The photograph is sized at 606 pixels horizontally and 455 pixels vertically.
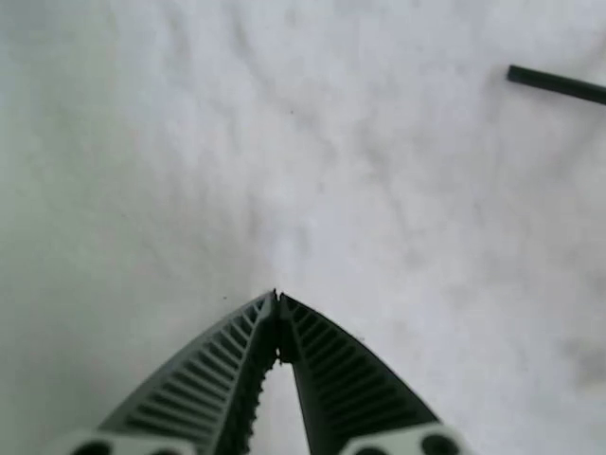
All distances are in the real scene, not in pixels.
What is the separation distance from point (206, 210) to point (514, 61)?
0.103m

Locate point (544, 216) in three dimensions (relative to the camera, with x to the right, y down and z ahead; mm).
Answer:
(72, -3, 128)

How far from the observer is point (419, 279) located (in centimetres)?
13.6

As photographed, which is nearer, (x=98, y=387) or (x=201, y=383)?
(x=201, y=383)

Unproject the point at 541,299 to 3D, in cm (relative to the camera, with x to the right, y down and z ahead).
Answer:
(7.3, 2.2, 13.2)

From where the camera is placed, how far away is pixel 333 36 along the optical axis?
5.03 inches

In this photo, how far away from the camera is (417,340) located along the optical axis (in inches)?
5.49

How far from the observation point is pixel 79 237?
149 millimetres

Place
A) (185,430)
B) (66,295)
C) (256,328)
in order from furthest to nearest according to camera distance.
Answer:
(66,295) > (256,328) > (185,430)

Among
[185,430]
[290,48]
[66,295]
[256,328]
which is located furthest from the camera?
[66,295]

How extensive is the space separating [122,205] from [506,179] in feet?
0.403

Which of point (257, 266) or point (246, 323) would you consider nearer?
point (246, 323)

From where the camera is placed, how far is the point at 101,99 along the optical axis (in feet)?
0.460

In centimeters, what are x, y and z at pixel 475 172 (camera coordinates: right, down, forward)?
(5.2, -1.7, 12.9)

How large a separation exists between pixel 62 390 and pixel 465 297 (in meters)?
0.147

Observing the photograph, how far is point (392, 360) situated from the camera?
142mm

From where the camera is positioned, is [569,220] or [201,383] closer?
[201,383]

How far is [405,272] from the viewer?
0.447 feet

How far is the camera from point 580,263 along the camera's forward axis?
129 millimetres

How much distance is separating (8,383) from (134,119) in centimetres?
11.2

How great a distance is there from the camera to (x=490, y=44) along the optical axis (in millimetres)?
123

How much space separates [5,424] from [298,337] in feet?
0.454

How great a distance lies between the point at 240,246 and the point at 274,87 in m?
0.052
